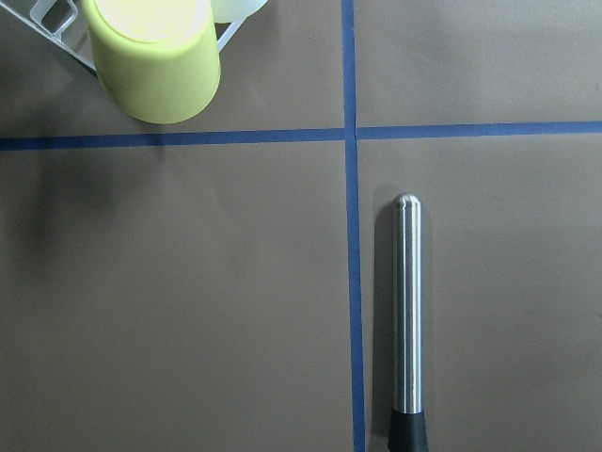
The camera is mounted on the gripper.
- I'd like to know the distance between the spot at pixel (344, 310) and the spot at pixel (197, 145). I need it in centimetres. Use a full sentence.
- Measured point to point, the spot at pixel (344, 310) and the spot at pixel (197, 145) are 18.0 cm apart.
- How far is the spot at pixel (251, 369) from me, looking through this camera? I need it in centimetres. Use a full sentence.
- The distance between the lens and the spot at pixel (251, 369) is 36.1 cm.
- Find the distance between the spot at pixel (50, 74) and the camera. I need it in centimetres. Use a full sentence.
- From the viewpoint of this photo, the spot at pixel (50, 74) is 34.9 cm away.
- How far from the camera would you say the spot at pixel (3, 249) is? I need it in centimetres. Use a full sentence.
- The spot at pixel (3, 249) lies at roughly 35.4 cm from the camera.
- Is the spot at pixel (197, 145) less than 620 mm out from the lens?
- yes
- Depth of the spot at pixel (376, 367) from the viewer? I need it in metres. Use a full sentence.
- The distance from the camera to the spot at pixel (376, 367) is 0.363 m.
